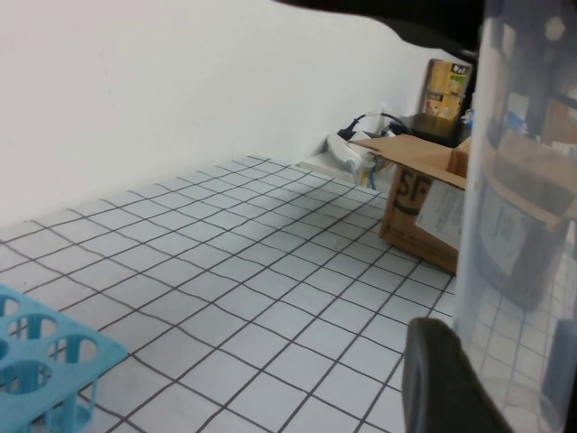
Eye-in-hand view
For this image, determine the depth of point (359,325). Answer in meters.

0.473 m

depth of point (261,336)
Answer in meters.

0.434 m

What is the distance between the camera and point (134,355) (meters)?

0.386 m

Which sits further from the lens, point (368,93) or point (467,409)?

point (368,93)

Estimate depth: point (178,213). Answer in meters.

0.656 m

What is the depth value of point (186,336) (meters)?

0.422 m

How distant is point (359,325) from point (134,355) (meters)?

0.189 m

